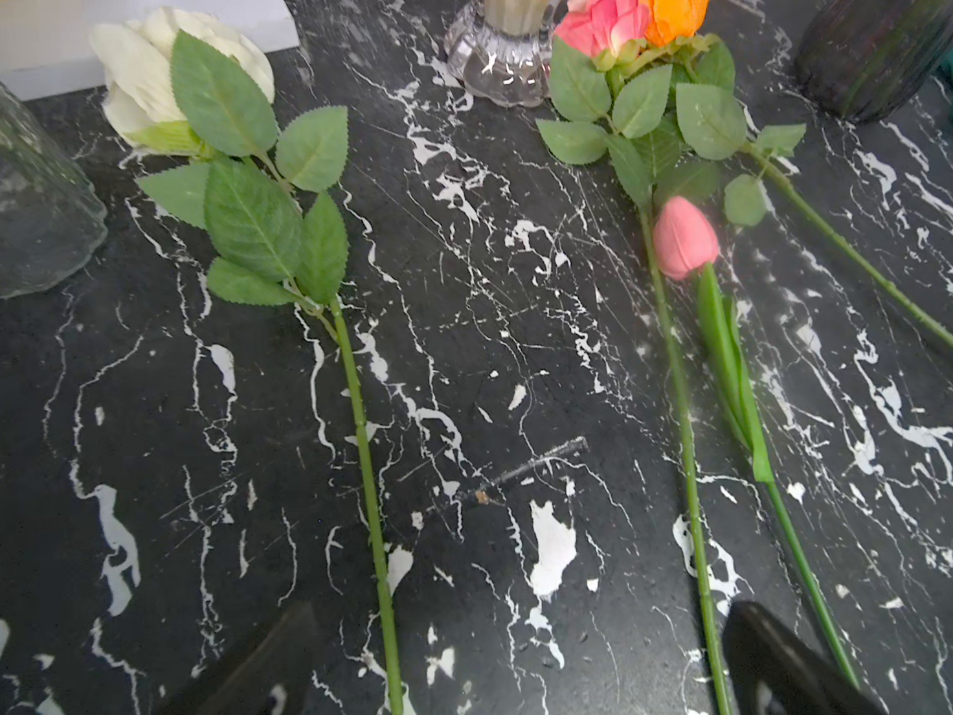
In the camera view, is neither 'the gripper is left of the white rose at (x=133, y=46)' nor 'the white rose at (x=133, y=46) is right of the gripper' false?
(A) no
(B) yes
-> A
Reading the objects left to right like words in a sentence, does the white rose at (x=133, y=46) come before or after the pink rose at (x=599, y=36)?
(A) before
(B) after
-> A
